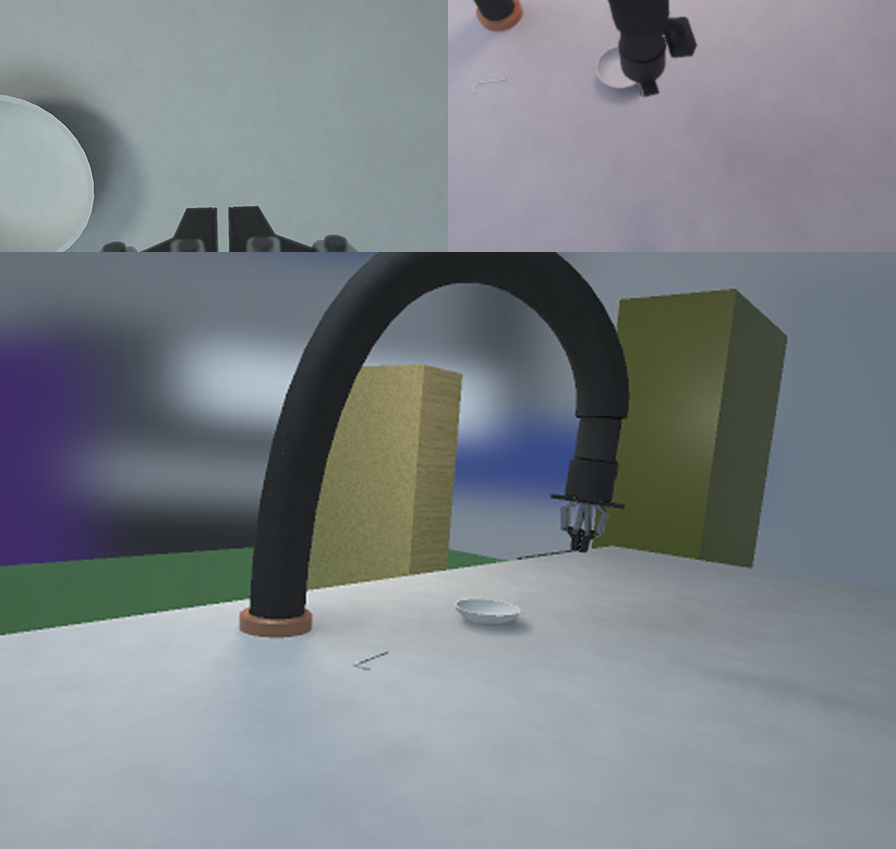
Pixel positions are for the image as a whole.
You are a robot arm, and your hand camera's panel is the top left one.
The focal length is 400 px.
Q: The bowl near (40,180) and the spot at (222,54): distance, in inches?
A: ~4.9 inches
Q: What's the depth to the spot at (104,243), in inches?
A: About 9.5 inches.
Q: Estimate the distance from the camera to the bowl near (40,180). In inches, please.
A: Around 9.0 inches.
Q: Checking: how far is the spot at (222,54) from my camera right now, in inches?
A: Looks like 8.5 inches.
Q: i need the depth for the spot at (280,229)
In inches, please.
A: Somewhere near 9.3 inches.
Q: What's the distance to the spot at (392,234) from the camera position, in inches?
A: I'd estimate 9.3 inches.
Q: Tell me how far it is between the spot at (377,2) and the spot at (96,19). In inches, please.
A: They're about 5.8 inches apart.
